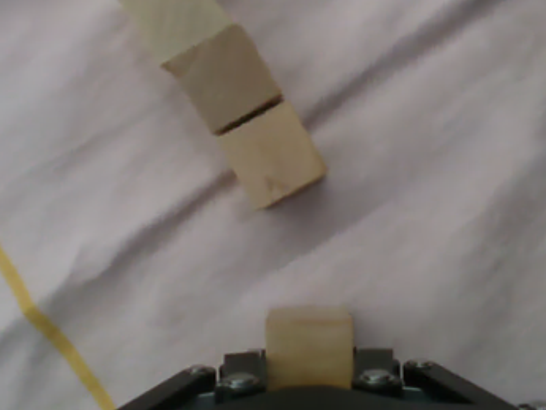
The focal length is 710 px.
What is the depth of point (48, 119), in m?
0.280
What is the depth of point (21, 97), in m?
0.280
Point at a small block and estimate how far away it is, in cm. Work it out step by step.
Pixel: (273, 154)
Endpoints: (252, 118), (292, 192)
Size in pixels = √((292 - 252)² + (192 - 118)²) = 84 px
Physical size ≈ 3.0 cm
Distance from the camera = focal length × physical size / size in pixels = 710 × 3.0 / 84 = 25.4 cm
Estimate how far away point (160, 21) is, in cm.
25.4
